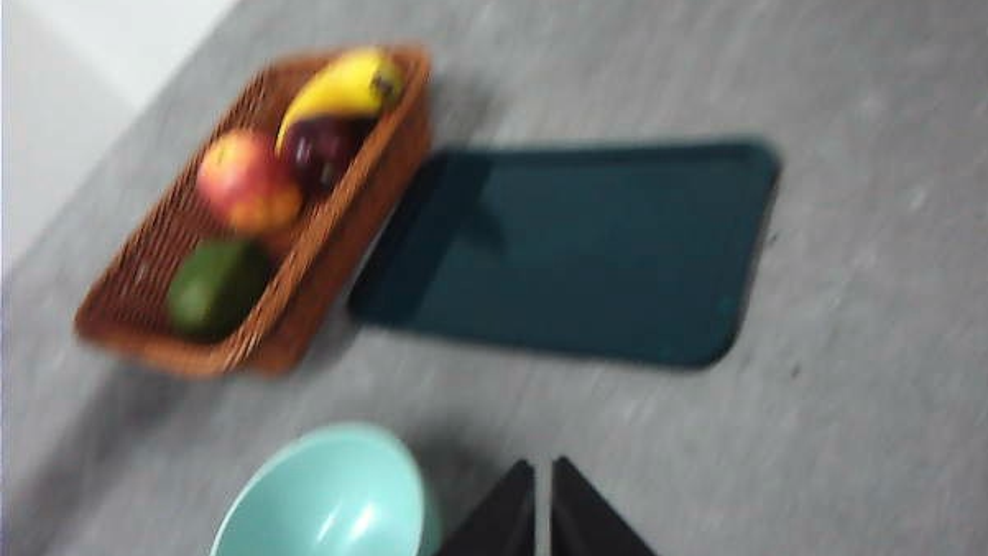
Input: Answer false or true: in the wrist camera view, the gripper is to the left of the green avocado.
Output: False.
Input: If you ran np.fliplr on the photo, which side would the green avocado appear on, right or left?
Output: Right.
